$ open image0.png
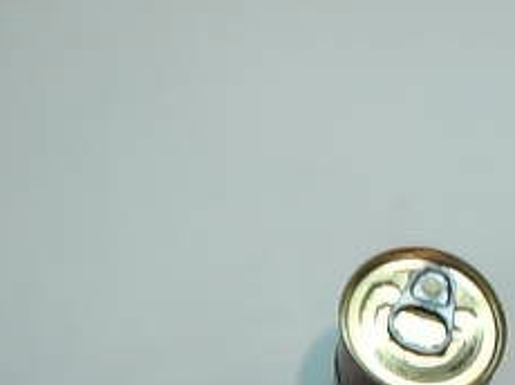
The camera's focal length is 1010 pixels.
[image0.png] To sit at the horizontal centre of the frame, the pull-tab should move left.
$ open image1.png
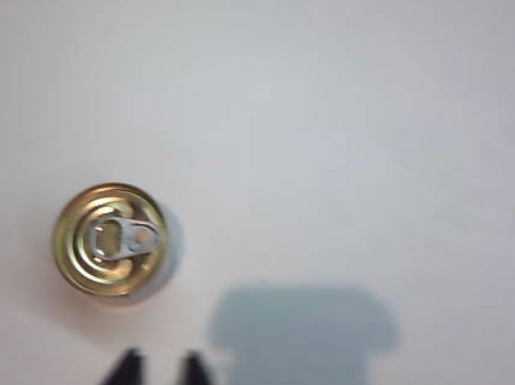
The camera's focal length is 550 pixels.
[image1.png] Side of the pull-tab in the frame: left.
